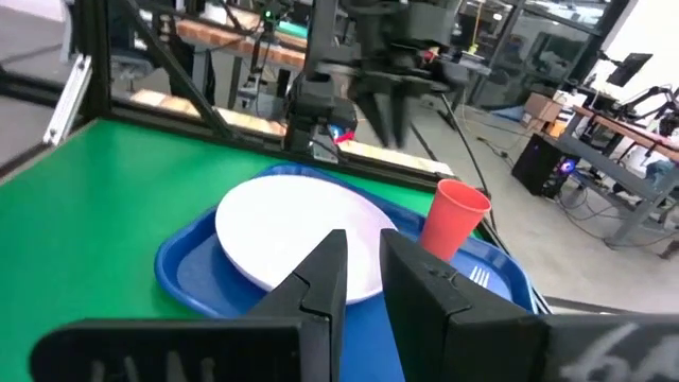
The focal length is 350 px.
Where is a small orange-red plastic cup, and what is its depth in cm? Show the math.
Location: (460, 205)
Edges: (432, 204), (469, 233)
Size in pixels = sqrt((469 - 432)^2 + (233 - 204)^2) = 47 px
Physical size: about 6.5 cm
Depth = focal length * physical size / size in pixels = 350 * 6.5 / 47 = 48.4 cm
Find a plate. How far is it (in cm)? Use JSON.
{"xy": [281, 210], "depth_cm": 50.5}
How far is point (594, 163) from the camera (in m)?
3.150
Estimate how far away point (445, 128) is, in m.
4.259
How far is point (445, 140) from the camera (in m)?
3.897
